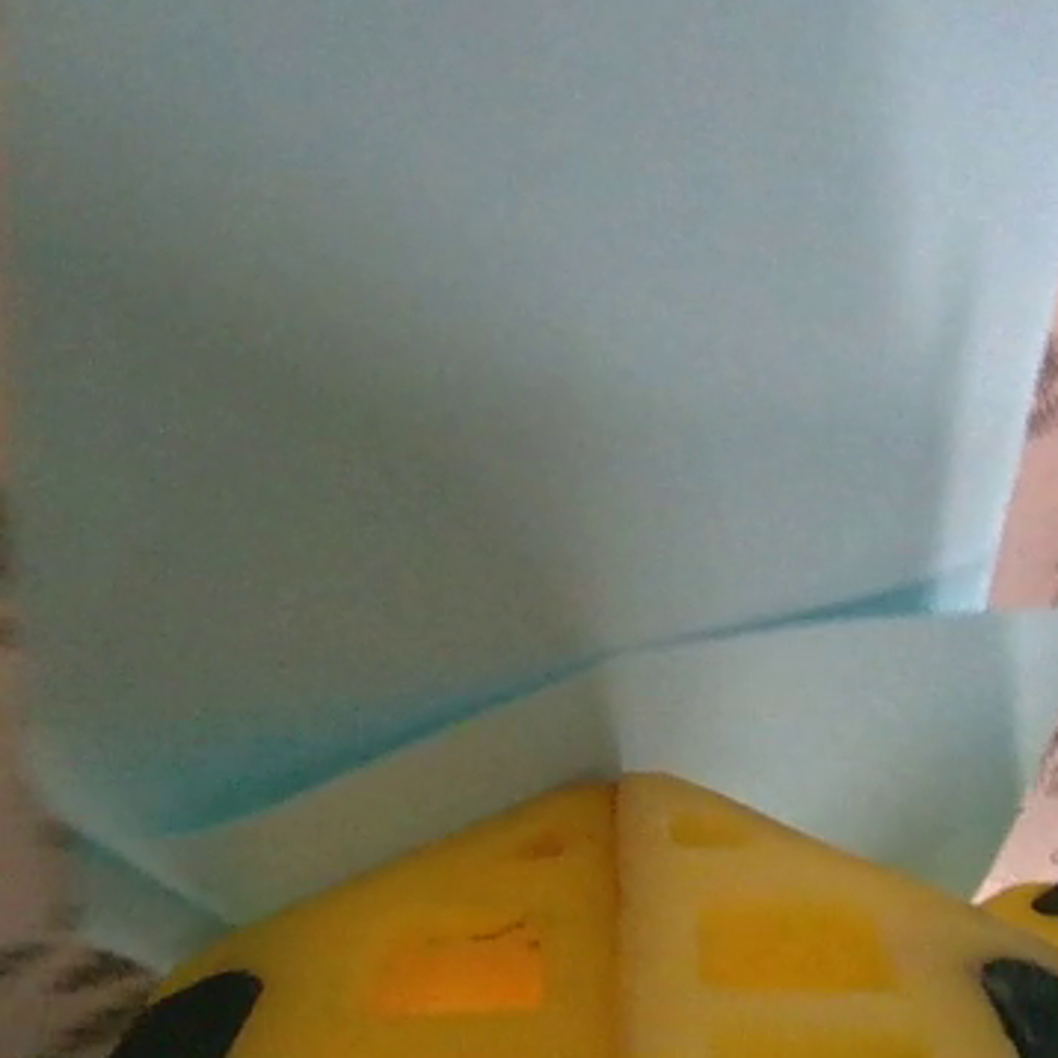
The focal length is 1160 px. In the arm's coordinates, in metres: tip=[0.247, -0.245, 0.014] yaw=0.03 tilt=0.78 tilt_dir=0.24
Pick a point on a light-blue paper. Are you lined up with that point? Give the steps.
Light-blue paper: pixel (549, 108)
Going straight down, the gripper lands at: (603, 825)
Offset right in the picture ≈ -0.005 m
Offset up in the picture ≈ 0.057 m
Picture right, in the arm's axes = (cos(yaw), sin(yaw)) = (cos(0.03), sin(0.03)) = (1.000, 0.030)
Picture up, in the arm's axes = (-sin(yaw), cos(yaw)) = (-0.030, 1.000)
Move = offset right × picture right + offset up × picture up = -0.005 × (1.000, 0.030) + 0.057 × (-0.030, 1.000) = (-0.007, 0.057) m
New position = tip + move = (0.247, -0.245) + (-0.007, 0.057) = (0.240, -0.188) m
Distance to move = √((-0.007)² + 0.057²) = 0.057 m
Lined up (within 0.02 m)? 0.057 ≥ 0.02, so no
